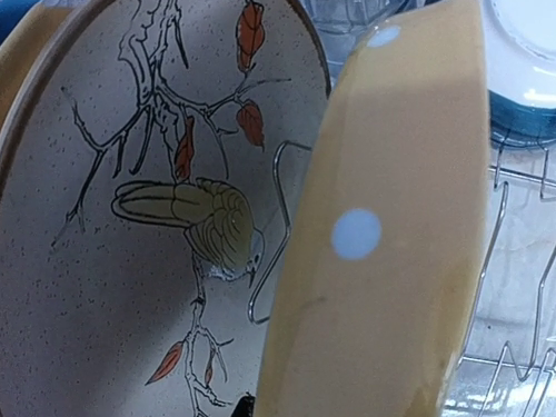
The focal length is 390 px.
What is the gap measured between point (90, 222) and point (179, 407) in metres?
0.094

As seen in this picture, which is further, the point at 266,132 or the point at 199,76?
the point at 266,132

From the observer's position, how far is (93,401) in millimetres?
99

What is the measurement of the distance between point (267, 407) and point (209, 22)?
0.107 metres

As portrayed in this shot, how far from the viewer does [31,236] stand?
0.232 ft

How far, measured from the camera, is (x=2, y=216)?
5.7cm

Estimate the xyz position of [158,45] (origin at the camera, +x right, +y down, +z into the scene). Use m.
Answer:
(-0.033, -0.045, 0.098)

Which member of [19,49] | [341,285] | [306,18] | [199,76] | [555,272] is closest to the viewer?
[341,285]

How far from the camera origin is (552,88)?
0.132m

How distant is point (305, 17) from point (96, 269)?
0.386 feet

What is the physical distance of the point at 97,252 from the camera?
0.098m

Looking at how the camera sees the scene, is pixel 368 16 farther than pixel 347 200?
Yes

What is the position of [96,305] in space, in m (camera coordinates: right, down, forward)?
(-0.051, 0.027, 0.100)

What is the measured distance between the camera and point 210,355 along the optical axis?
16.5 cm

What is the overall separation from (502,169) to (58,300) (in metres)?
0.235

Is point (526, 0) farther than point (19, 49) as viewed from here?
Yes

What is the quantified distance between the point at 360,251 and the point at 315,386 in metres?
0.023

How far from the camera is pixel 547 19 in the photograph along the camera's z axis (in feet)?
0.411

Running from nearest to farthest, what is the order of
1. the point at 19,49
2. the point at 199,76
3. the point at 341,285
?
1. the point at 341,285
2. the point at 19,49
3. the point at 199,76

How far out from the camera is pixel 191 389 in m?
0.154

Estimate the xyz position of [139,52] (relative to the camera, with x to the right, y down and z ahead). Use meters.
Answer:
(-0.036, -0.040, 0.092)

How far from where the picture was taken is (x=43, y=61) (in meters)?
0.056

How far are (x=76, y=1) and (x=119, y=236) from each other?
7.6cm
